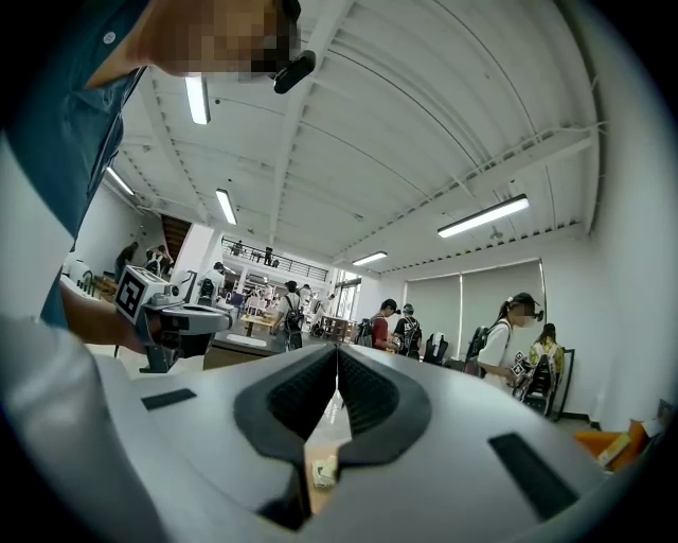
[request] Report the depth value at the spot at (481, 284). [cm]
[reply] 265.8 centimeters.
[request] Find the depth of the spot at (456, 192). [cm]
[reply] Roughly 154.0 centimeters from the viewpoint.
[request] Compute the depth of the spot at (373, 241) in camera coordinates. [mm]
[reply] Roughly 3200 millimeters.
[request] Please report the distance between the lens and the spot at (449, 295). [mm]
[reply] The spot at (449, 295) sits about 3261 millimeters away.
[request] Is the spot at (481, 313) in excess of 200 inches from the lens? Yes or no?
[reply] No
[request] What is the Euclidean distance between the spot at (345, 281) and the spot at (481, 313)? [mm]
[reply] Around 4077 millimeters, point to point.
